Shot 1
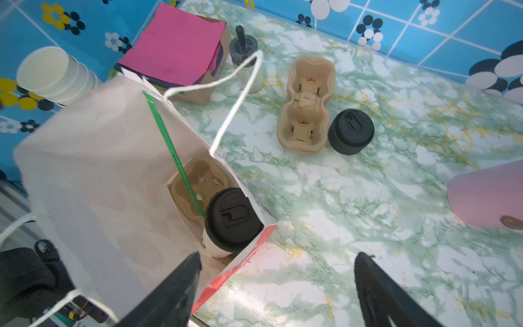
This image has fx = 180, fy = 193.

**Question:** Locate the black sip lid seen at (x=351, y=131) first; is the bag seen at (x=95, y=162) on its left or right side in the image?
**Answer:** left

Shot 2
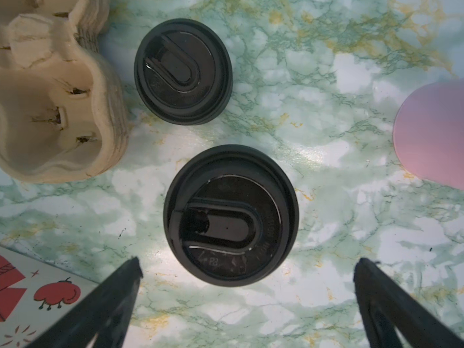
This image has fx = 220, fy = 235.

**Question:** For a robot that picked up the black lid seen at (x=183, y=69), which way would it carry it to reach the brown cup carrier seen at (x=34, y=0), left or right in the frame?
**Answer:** left

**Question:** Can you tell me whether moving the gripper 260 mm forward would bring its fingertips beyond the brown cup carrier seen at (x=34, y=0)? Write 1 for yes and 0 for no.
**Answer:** 1

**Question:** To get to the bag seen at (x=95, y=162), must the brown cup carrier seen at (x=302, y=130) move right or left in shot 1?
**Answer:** left

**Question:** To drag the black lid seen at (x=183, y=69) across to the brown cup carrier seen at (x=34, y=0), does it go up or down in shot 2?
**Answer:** up

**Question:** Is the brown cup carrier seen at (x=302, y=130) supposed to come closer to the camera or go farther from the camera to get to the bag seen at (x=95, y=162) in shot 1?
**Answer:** closer

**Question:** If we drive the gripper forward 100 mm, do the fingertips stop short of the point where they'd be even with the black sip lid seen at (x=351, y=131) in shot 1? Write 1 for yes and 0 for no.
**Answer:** 1

